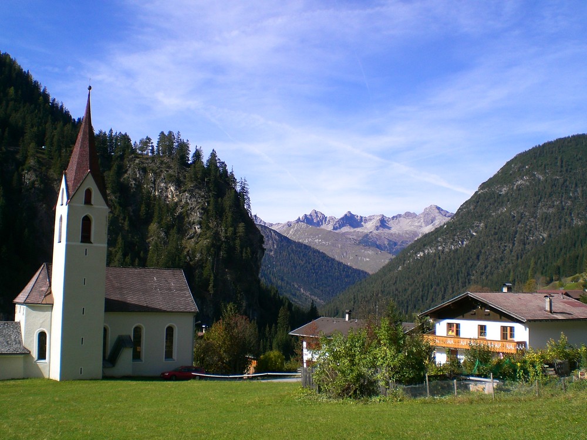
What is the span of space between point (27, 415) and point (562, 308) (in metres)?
38.8

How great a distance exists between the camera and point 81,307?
37.4m

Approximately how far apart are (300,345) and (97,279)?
3597 centimetres

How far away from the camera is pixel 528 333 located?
3941 centimetres

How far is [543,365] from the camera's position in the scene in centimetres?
2886

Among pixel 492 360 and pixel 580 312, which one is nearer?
pixel 492 360

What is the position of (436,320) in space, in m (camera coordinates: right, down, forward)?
(12.22, 8.56, 45.84)

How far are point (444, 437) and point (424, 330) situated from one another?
23774 mm

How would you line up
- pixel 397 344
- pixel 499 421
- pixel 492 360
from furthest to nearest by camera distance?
pixel 492 360 > pixel 397 344 > pixel 499 421

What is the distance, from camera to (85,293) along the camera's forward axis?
3772 cm

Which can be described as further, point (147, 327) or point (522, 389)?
point (147, 327)

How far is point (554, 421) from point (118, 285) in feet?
118

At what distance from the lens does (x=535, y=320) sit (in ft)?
127

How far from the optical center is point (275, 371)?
56094 mm

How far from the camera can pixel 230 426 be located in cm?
1806

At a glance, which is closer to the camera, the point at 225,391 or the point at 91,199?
the point at 225,391

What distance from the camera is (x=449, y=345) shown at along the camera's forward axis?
1667 inches

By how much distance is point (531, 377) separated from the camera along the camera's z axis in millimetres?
24172

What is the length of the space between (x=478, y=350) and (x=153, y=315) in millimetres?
25042

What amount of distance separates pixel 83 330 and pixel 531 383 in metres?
28.5

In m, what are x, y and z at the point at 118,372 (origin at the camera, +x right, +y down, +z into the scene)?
(-13.14, 11.43, 40.22)

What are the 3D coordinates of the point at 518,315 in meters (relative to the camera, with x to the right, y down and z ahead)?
(16.40, 6.95, 39.06)

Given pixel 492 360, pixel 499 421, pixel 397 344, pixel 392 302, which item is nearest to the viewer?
pixel 499 421
